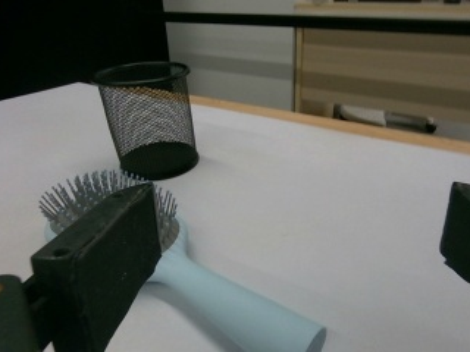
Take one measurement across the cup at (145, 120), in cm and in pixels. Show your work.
Actual span ≈ 7.5 cm
Edges: (109, 125), (191, 116)
Span in the image = √((191 - 109)² + (125 - 116)²) = 82 px
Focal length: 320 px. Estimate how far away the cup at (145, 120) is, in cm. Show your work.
Depth = focal length × actual span / span in the image = 320 × 7.5 / 82 = 29.3 cm
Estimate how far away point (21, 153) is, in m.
0.374
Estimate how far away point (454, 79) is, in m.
1.233
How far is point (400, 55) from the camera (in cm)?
128.4
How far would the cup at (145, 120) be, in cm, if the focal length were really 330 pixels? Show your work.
Depth = focal length × actual span / span in the image = 330 × 7.5 / 82 = 30.2 cm
